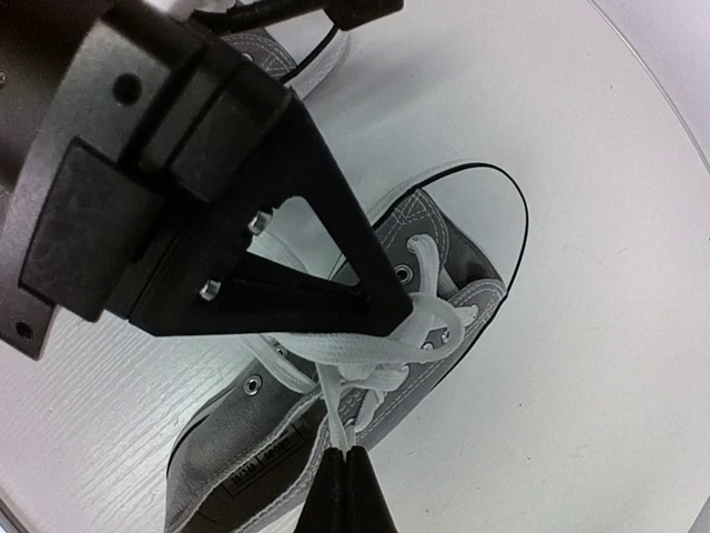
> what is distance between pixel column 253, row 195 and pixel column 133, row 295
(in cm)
3.7
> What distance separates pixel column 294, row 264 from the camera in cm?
20.6
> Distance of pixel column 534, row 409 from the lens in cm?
22.4
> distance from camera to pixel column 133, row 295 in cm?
7.8
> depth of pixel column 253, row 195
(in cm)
7.5
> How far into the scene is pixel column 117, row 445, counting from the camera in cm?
17.4
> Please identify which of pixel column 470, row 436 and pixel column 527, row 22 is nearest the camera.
pixel column 470, row 436
